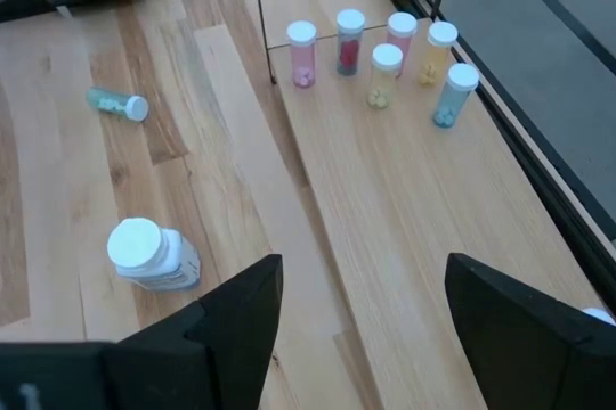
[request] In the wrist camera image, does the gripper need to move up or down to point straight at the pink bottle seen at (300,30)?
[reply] up
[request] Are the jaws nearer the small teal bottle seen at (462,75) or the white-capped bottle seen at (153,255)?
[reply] the white-capped bottle
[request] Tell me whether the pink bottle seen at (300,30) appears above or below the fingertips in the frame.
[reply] above
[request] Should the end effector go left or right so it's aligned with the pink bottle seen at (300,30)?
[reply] left
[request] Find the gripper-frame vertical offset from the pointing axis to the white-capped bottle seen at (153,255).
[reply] down 72 millimetres
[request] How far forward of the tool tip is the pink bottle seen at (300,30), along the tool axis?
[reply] 277 millimetres
